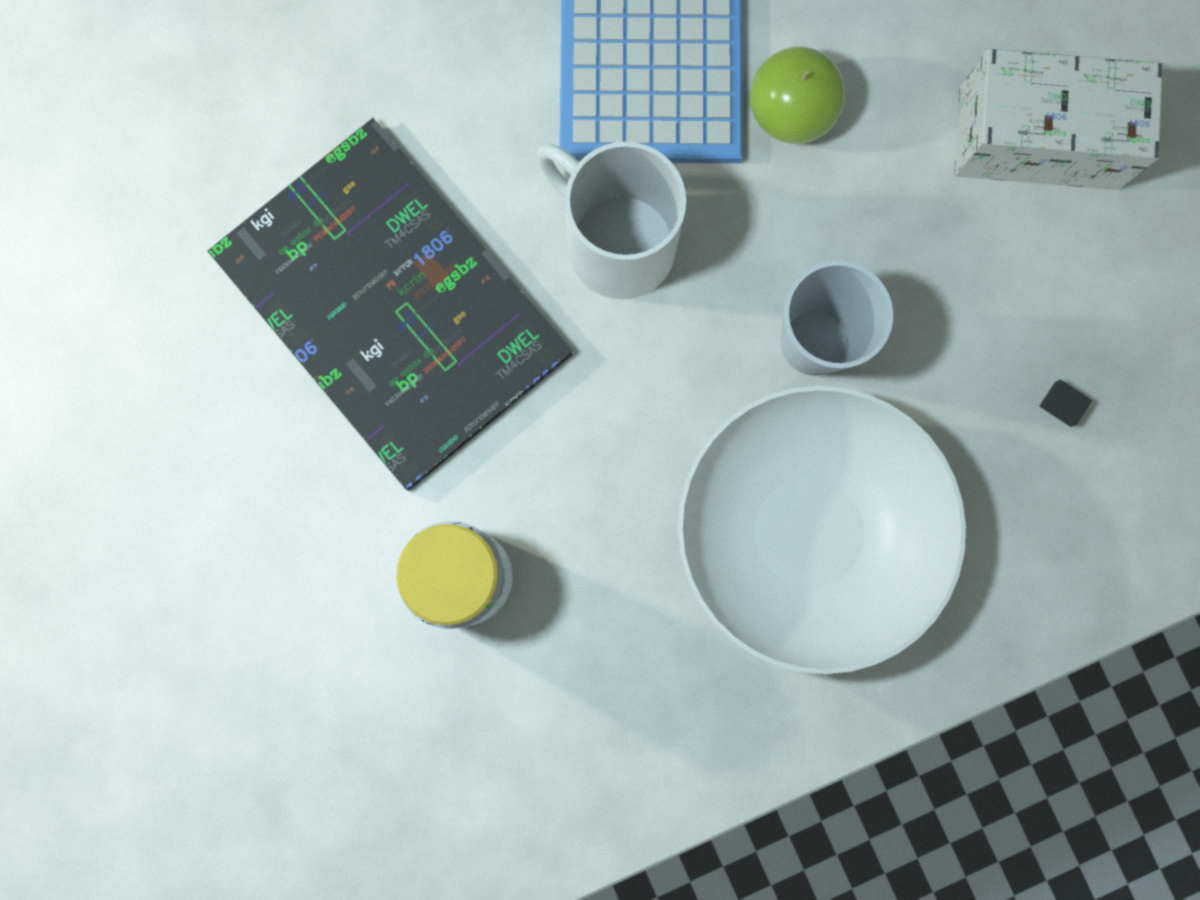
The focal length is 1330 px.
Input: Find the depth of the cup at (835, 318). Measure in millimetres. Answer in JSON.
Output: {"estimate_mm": 937}
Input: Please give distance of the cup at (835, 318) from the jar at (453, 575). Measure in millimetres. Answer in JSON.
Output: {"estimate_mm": 333}
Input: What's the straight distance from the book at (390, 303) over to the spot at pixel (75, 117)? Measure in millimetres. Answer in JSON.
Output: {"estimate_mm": 271}
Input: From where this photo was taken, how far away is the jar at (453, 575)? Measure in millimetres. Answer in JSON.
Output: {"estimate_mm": 805}
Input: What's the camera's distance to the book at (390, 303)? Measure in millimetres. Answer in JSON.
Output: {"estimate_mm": 924}
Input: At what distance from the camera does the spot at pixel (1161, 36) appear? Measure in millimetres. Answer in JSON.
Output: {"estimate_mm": 964}
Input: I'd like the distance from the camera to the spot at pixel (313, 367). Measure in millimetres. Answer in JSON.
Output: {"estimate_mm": 919}
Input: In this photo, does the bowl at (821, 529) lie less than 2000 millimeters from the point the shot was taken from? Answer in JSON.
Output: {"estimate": true}
